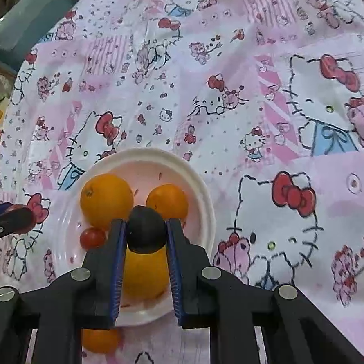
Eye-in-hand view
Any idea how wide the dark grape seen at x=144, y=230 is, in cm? 1.9 centimetres.
